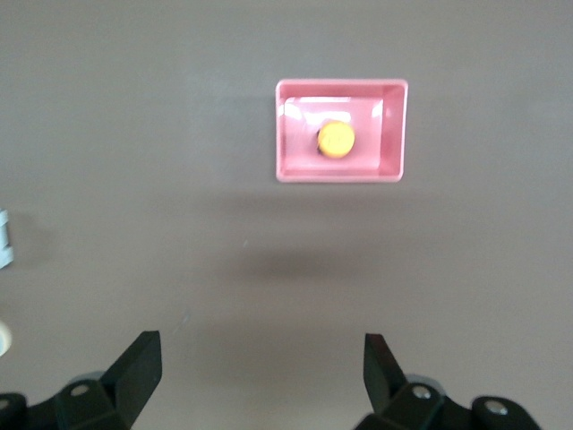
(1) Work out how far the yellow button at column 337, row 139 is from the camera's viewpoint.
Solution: 37.1 cm
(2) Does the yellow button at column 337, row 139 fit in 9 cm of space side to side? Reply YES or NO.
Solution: YES
